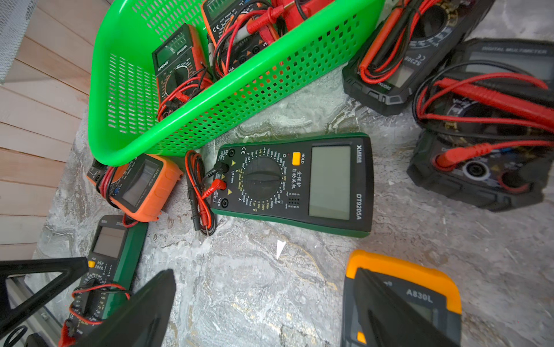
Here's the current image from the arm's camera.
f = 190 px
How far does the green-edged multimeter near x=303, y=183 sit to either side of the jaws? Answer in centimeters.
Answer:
3.4 centimeters right.
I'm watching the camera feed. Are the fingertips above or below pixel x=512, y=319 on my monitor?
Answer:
Above.
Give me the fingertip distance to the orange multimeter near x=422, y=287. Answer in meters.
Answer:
Approx. 0.116 meters.
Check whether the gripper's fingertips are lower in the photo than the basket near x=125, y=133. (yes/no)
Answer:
Yes.
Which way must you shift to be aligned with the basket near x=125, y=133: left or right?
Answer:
Left.
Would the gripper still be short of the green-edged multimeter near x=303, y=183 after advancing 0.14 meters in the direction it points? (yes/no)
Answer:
No.
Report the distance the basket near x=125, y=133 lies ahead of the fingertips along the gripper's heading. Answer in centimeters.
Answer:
Approx. 19.1 centimeters.
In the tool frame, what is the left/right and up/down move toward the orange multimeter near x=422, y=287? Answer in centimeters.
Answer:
10.7 centimeters right, then 3.8 centimeters down.
